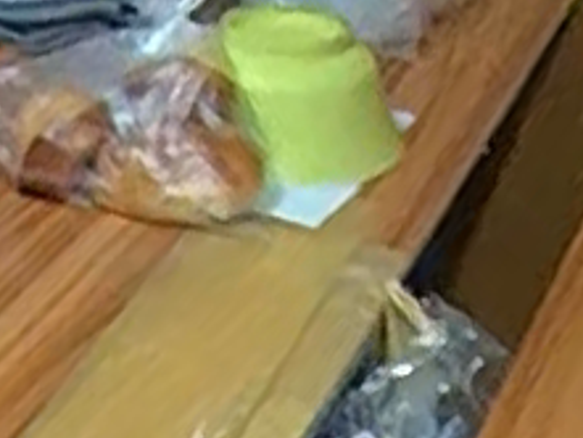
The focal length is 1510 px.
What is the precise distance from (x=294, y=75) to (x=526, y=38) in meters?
0.25

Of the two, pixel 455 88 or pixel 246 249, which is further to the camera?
pixel 455 88

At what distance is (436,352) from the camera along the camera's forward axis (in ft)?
2.21

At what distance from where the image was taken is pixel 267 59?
83.9cm

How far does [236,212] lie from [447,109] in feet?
0.81

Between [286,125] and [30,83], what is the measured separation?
0.14 m

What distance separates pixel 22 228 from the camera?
29.07 inches

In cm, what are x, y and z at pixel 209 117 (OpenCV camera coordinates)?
(-4.1, -5.0, 75.6)

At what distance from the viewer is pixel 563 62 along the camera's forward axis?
1171 millimetres

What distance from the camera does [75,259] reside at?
0.72m

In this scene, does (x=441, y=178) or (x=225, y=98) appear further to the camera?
(x=441, y=178)

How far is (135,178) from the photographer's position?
2.447ft

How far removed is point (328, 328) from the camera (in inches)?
26.00

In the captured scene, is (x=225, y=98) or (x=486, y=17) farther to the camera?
(x=486, y=17)

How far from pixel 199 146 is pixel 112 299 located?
96 millimetres

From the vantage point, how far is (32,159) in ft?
2.45

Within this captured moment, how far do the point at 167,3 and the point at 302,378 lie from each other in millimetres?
272

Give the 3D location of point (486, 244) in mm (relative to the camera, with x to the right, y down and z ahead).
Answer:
(164, 21, 1283)

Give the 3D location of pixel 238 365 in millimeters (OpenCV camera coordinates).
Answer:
(-23, 63, 647)

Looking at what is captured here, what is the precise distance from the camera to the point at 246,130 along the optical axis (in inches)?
30.52

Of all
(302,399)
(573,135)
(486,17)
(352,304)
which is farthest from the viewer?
(573,135)

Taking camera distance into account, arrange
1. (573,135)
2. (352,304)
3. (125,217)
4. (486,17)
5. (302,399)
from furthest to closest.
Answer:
(573,135)
(486,17)
(125,217)
(352,304)
(302,399)

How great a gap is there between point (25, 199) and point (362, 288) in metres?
0.18
